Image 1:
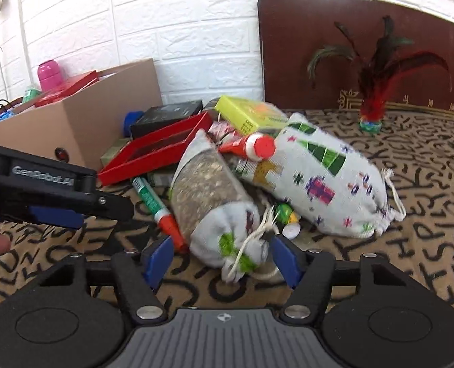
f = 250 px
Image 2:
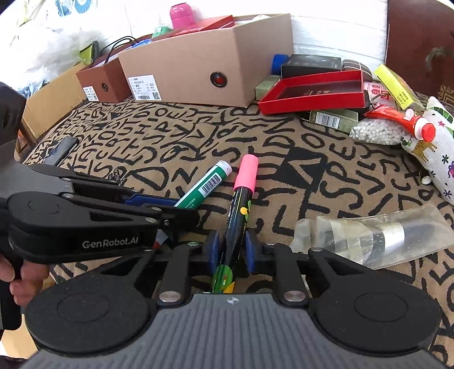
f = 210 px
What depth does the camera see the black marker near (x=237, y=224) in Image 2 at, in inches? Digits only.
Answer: 5.5
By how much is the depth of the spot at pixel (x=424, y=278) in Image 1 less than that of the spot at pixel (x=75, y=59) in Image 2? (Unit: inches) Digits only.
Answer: 16.7
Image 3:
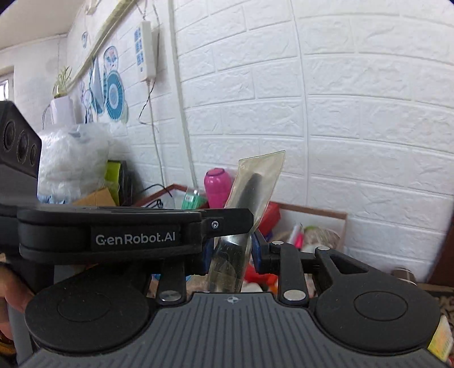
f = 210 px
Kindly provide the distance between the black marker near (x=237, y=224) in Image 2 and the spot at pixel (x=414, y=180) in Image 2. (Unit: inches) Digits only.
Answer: 8.1
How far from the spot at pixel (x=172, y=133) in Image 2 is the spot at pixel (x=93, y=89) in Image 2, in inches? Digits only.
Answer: 14.8
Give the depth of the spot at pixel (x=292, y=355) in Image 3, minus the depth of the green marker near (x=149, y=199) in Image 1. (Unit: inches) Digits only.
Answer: -8.6
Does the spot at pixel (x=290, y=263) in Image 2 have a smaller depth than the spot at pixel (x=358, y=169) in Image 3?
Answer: yes
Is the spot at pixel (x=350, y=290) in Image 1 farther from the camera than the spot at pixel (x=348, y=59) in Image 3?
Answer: no
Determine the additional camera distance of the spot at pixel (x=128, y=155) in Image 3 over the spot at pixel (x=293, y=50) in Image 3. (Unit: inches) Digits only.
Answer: 20.1
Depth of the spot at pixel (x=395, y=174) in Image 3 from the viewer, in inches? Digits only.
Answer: 11.5
